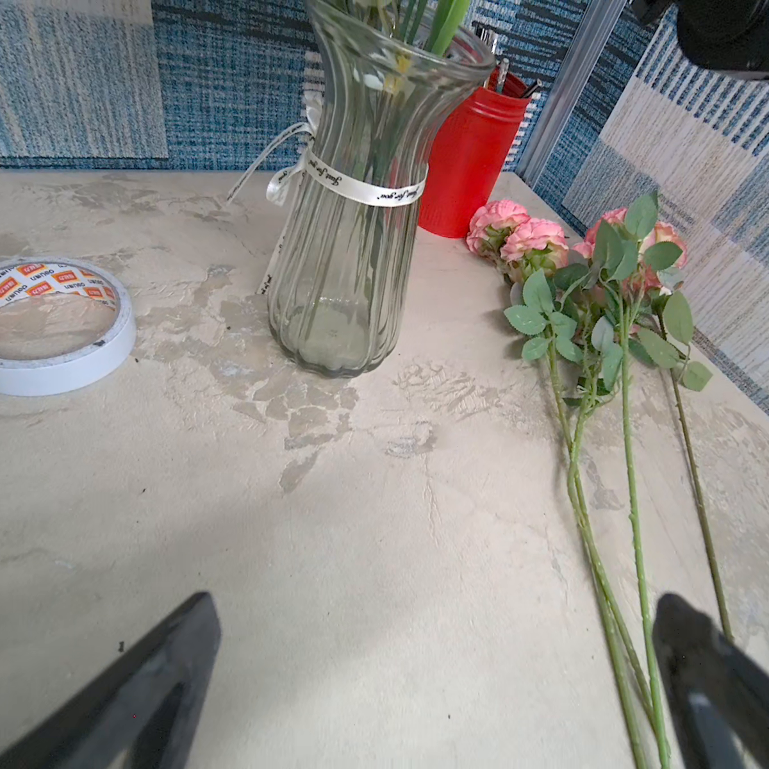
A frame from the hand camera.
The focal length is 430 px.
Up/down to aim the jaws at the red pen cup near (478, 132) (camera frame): Up.
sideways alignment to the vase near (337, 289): Left 0.066m.
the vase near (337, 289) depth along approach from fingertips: 0.211m.
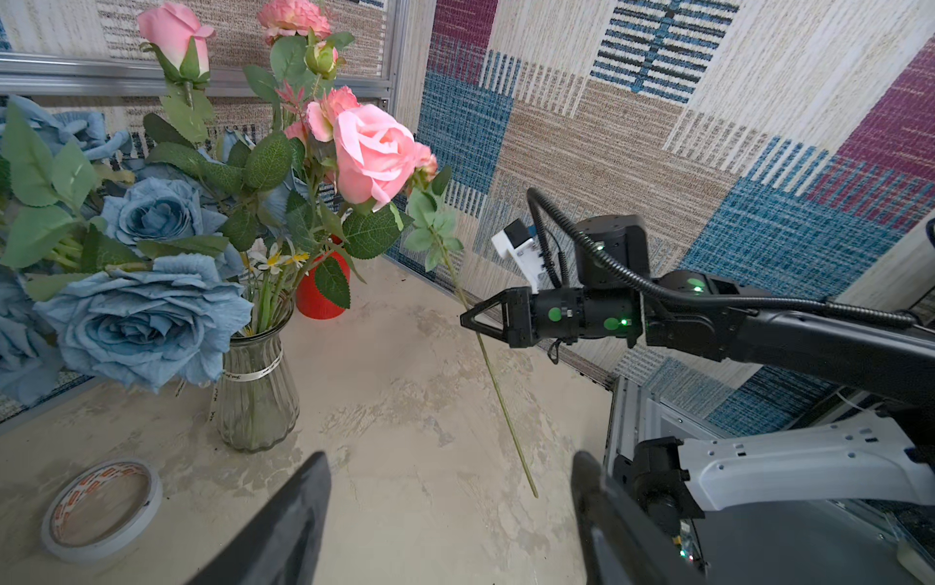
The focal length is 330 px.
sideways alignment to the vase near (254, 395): Left 0.242m.
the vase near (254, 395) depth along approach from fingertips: 0.239m.
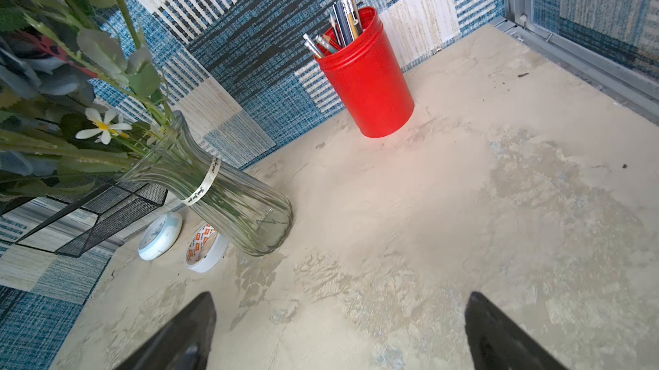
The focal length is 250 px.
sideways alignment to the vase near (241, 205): Left 0.148m.
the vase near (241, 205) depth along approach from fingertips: 0.216m.
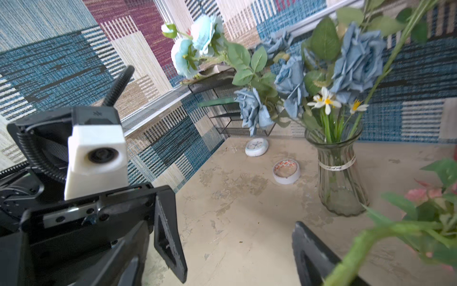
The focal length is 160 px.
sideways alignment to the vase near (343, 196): Right 0.271m.
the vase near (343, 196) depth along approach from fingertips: 0.220m.
